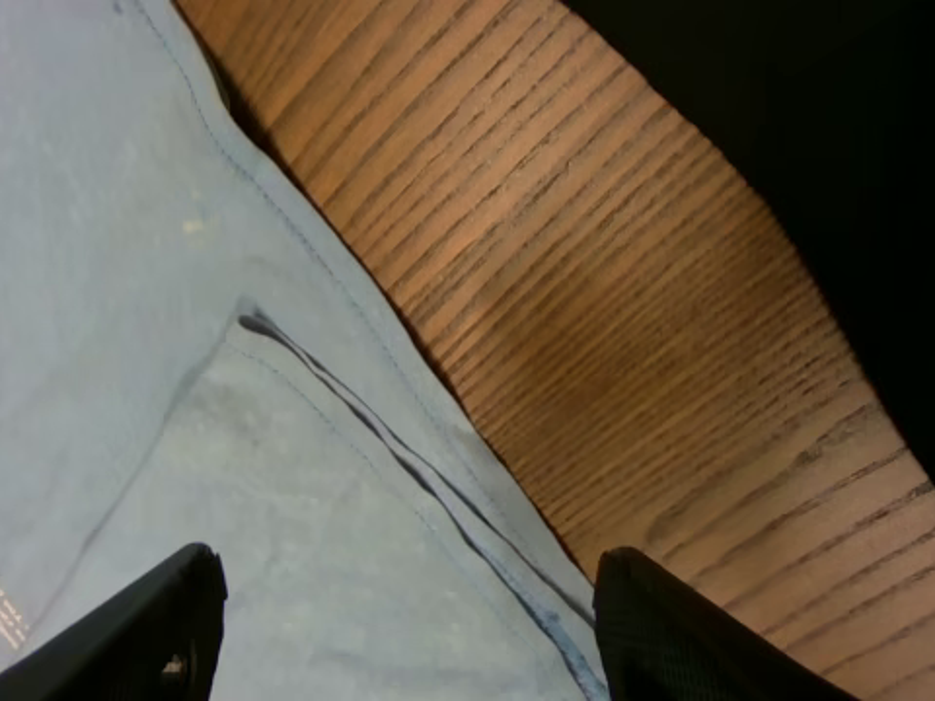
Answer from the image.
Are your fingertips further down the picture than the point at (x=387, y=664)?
No
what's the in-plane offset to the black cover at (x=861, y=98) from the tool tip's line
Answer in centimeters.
Right: 9.9 cm and up: 6.4 cm
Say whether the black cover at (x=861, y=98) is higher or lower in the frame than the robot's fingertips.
Higher
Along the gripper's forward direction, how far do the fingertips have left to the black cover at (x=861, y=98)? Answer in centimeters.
7.6 cm
